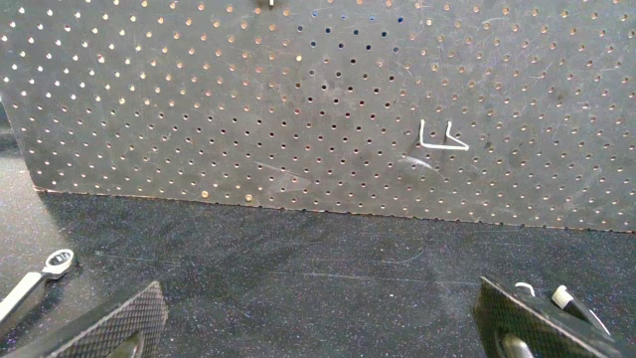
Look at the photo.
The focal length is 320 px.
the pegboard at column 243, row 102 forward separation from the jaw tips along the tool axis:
0.253 metres
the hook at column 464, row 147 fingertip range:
0.285 metres
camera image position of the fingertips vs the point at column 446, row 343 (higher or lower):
higher
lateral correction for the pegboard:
left
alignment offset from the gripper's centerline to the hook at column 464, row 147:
0.140 metres right, 0.042 metres down
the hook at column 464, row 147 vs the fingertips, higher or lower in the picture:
higher
